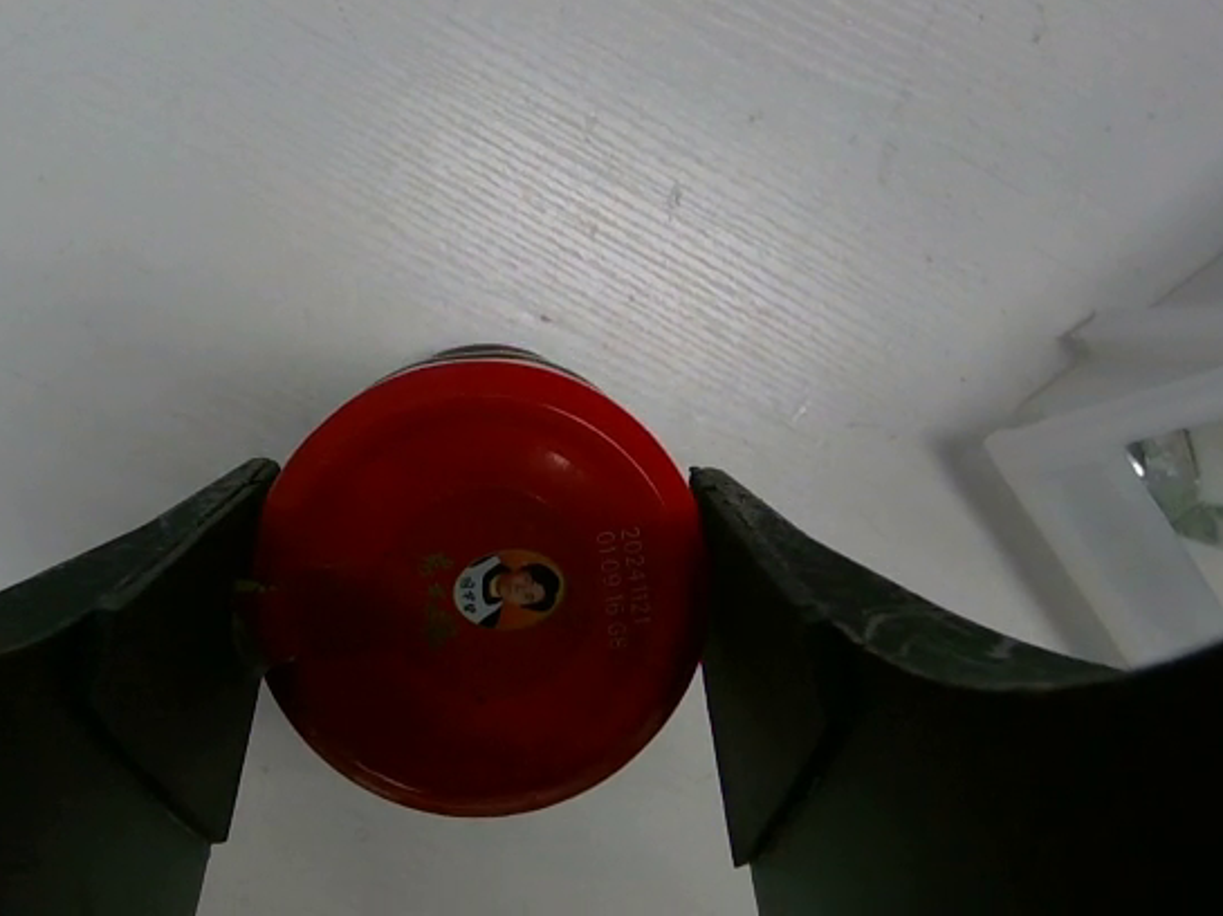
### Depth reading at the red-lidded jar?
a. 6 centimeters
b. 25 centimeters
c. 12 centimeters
c.

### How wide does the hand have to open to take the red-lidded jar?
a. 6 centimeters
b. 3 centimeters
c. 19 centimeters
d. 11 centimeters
a.

